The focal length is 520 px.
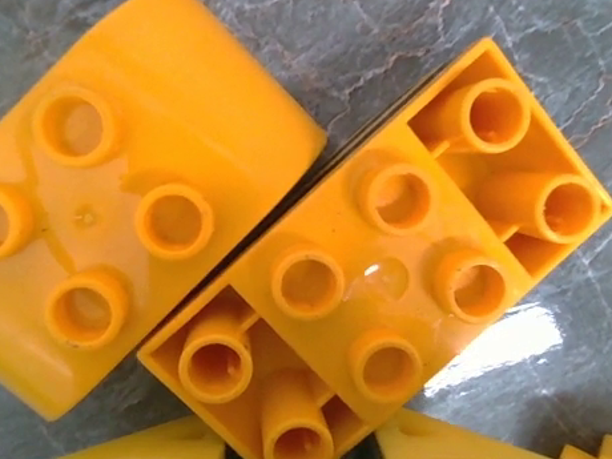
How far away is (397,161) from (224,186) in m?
0.021

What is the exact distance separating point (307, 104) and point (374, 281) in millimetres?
34

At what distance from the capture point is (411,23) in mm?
86

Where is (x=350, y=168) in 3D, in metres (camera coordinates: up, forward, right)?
(0.008, 0.065, 0.005)

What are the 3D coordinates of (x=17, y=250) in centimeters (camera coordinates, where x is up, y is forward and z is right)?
(-0.2, 5.9, -3.3)

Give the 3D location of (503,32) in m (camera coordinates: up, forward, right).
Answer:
(0.033, 0.088, 0.033)

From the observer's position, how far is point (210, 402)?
0.064m

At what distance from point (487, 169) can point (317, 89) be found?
3.0 cm

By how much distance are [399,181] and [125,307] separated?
3.7 centimetres

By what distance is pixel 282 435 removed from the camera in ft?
0.231

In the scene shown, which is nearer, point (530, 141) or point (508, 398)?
point (530, 141)

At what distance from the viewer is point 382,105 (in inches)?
3.44

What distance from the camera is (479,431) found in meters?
0.098

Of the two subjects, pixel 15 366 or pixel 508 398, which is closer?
pixel 15 366

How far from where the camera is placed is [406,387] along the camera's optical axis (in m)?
0.067

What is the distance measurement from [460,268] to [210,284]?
3.1cm

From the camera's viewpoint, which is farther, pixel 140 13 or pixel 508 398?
pixel 508 398

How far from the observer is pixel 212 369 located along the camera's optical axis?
0.067 m

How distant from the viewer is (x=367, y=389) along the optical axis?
6.6 centimetres

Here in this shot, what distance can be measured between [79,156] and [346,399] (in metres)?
0.045

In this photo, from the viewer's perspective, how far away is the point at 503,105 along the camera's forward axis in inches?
2.67
